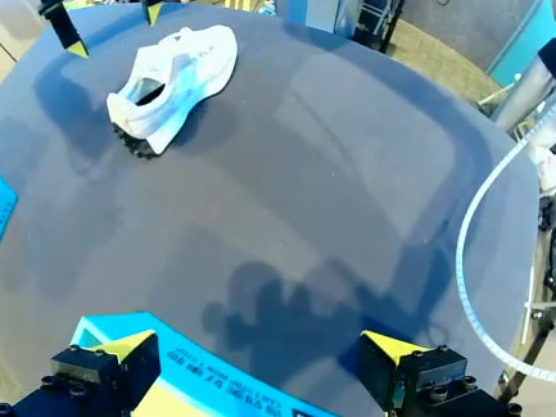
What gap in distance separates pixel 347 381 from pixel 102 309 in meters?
0.370

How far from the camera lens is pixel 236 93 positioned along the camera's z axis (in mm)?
442

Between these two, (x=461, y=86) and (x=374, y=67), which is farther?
(x=461, y=86)

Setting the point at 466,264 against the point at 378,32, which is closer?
the point at 466,264

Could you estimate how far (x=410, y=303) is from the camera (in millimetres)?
339

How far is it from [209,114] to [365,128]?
0.258 metres

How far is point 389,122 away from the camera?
16.95 inches

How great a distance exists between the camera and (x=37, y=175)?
0.394 m

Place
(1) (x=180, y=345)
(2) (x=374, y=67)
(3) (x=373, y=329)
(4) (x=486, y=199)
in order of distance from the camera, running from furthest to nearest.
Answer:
(2) (x=374, y=67)
(4) (x=486, y=199)
(3) (x=373, y=329)
(1) (x=180, y=345)

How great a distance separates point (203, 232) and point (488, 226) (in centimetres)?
48.2

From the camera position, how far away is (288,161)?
1.315ft

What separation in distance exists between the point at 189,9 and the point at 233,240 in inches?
24.58

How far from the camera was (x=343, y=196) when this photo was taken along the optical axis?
0.385 metres

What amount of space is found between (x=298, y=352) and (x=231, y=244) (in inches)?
6.70

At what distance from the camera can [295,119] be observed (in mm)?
425

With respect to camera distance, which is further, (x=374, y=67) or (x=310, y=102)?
(x=374, y=67)

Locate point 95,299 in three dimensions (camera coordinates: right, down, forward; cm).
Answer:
(-27.6, 13.3, 32.7)

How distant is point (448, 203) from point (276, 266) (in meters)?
0.302

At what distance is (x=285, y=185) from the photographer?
1.275 feet

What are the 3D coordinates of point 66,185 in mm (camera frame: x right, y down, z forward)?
(-384, -53, 386)

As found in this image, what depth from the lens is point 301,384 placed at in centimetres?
30.2

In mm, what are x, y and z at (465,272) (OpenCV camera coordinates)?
(305, 94, 353)

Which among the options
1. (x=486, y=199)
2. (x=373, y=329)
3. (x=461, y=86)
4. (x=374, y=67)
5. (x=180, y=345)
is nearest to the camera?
(x=180, y=345)
